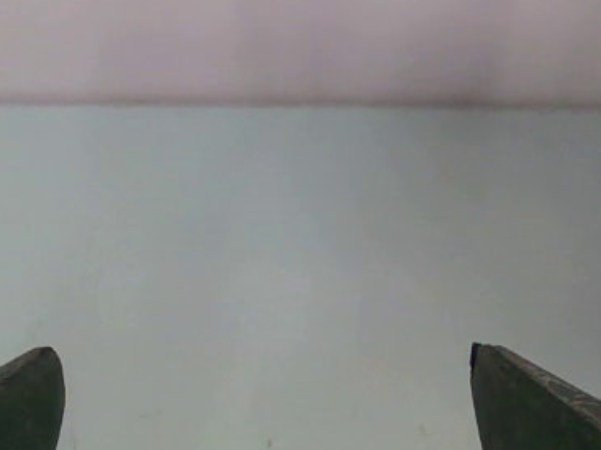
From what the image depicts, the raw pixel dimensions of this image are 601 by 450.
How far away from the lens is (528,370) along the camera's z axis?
123 millimetres

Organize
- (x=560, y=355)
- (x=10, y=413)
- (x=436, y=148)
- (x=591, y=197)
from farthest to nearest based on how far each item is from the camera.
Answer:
(x=436, y=148) > (x=591, y=197) > (x=560, y=355) > (x=10, y=413)

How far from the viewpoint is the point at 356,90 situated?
1.497 ft

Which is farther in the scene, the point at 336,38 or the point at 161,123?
the point at 161,123

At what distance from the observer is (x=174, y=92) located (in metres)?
0.473

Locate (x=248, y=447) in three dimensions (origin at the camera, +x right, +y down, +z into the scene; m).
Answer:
(-0.027, 0.112, 0.346)

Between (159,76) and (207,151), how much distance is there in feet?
0.197

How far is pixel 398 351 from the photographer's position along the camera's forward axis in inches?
14.48

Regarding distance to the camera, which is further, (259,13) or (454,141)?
(454,141)

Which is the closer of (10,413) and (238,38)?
(10,413)

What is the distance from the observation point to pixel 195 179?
0.441m

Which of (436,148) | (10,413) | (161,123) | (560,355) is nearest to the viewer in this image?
(10,413)

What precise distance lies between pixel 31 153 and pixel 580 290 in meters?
0.350

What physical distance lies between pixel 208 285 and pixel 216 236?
33mm

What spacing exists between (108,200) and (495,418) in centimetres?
34.8

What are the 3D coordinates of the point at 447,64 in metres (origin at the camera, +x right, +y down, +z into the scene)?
(0.087, -0.095, 0.430)

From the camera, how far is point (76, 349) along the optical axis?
1.262ft

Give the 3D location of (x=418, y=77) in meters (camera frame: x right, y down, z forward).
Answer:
(0.071, -0.089, 0.440)

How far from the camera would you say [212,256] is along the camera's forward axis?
16.15 inches

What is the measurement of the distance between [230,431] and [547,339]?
0.170 meters

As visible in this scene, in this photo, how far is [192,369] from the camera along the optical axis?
0.373 m

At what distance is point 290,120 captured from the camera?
46.0 cm

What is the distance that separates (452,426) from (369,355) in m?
0.055
